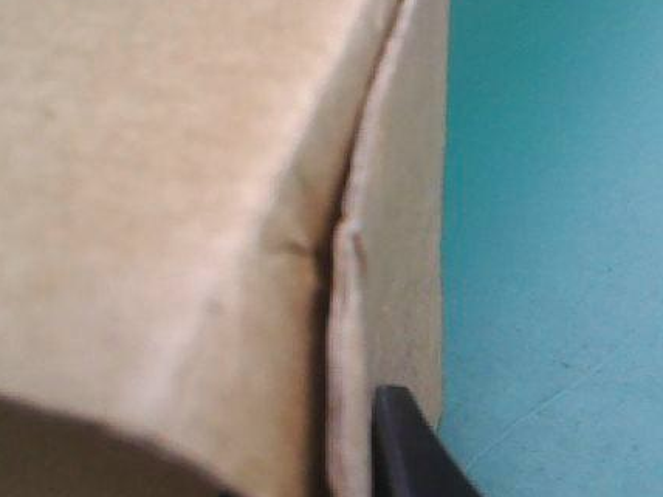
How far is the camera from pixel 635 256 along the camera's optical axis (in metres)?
0.261

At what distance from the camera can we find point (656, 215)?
26.7 centimetres

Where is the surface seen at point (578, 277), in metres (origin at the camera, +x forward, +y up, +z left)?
(0.260, -0.010, -0.084)

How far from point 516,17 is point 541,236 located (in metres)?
0.107

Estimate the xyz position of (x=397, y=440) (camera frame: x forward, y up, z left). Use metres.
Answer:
(0.099, -0.025, -0.008)

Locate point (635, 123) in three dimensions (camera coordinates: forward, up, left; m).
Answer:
(0.287, 0.047, -0.114)

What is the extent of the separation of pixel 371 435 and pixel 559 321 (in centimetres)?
16.8

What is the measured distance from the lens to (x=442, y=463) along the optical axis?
0.094 m

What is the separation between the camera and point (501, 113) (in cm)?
29.9

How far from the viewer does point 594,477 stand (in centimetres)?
22.9

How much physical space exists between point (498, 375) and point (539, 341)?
0.060 ft

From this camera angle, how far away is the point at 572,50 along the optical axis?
0.309m

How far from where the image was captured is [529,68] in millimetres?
308

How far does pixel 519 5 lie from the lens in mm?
326

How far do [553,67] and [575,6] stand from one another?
3.4 cm

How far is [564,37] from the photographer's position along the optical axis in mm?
313
